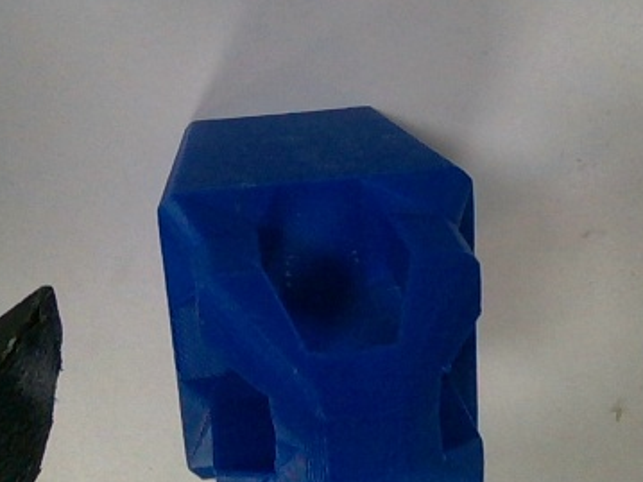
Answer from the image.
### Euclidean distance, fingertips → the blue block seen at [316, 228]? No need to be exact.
12 mm in a straight line.

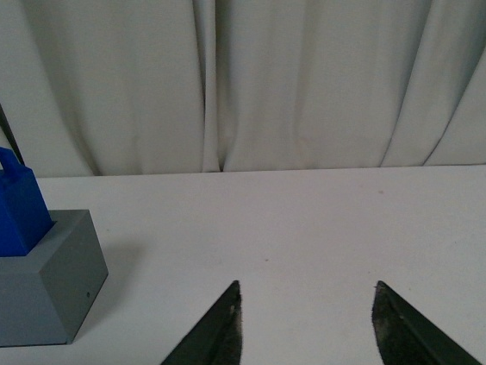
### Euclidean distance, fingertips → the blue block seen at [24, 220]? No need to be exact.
265 mm in a straight line.

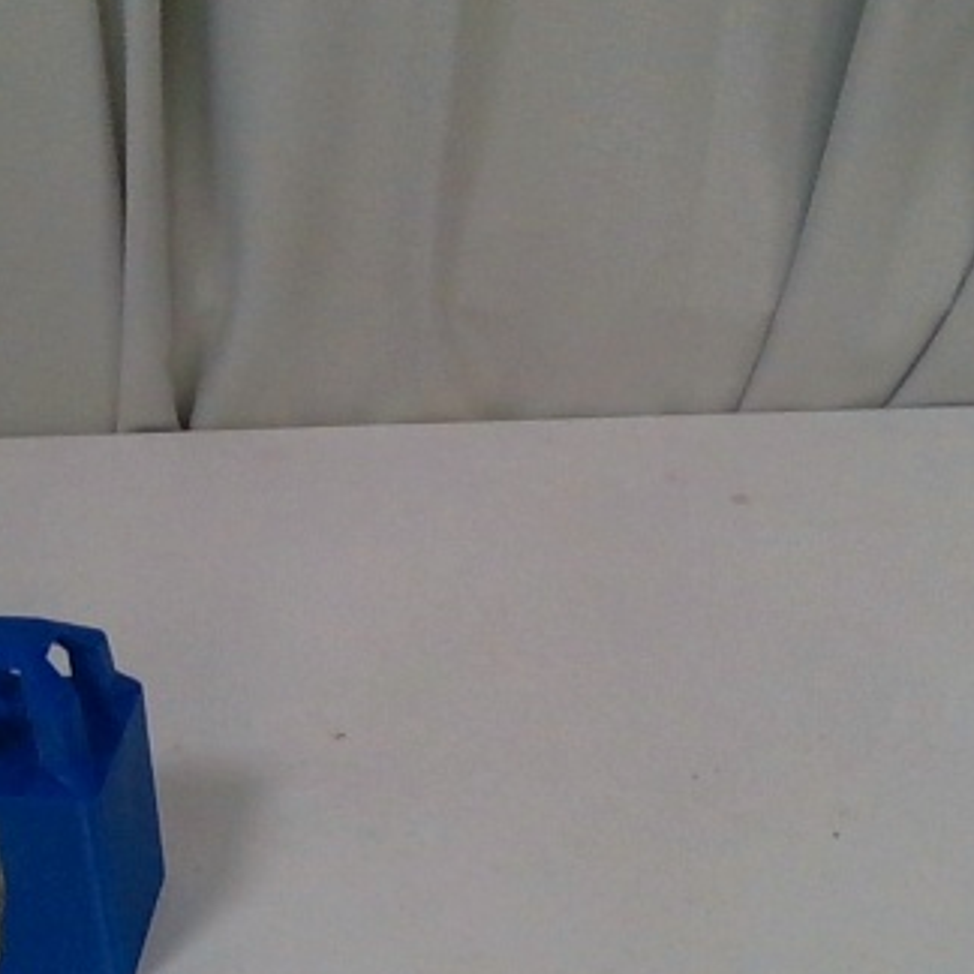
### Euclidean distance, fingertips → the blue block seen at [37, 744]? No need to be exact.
189 mm in a straight line.

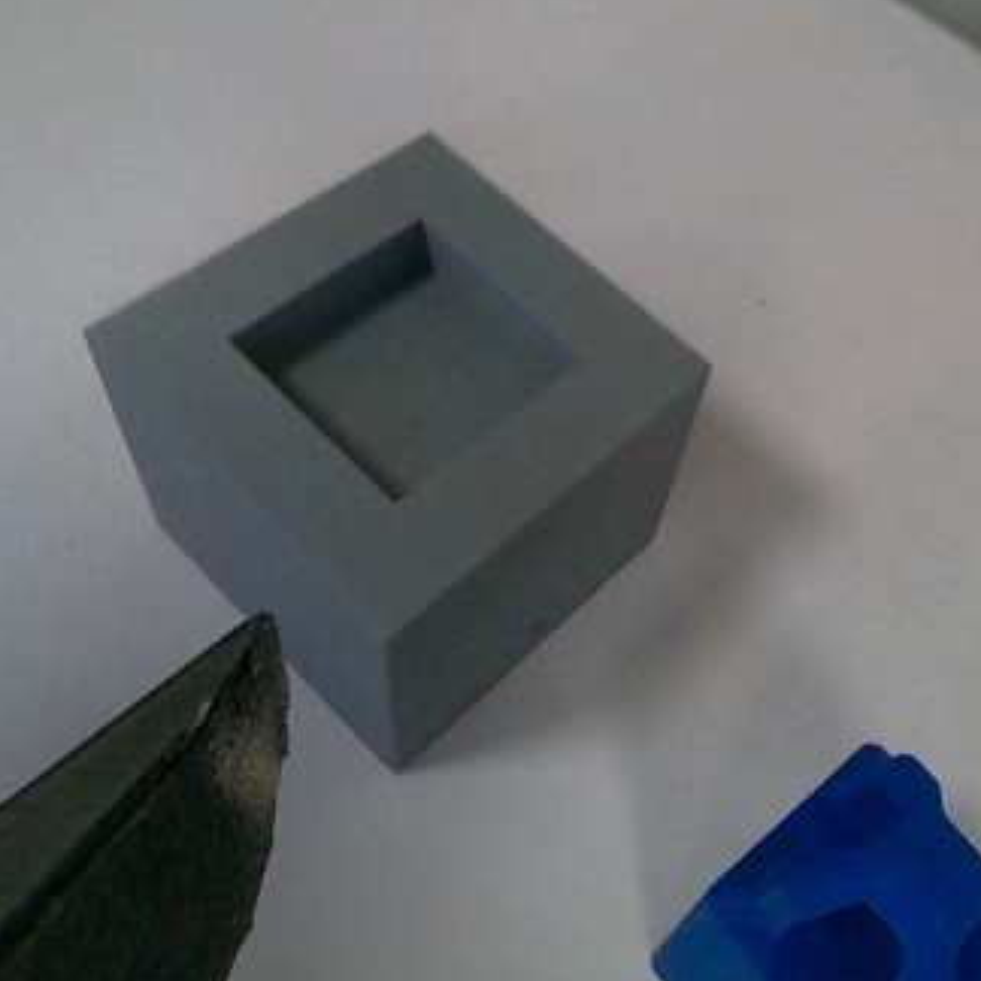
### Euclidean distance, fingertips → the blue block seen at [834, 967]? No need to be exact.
135 mm in a straight line.

